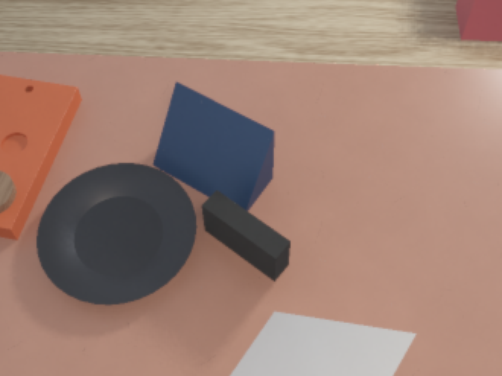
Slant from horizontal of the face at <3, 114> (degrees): 0 degrees
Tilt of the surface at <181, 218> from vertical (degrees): 74 degrees
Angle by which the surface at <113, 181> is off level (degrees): 19 degrees
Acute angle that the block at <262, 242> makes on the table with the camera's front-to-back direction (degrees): 51 degrees
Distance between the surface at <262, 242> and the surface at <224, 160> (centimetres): 11 centimeters
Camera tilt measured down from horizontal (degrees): 58 degrees
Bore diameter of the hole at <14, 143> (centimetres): 3 centimeters
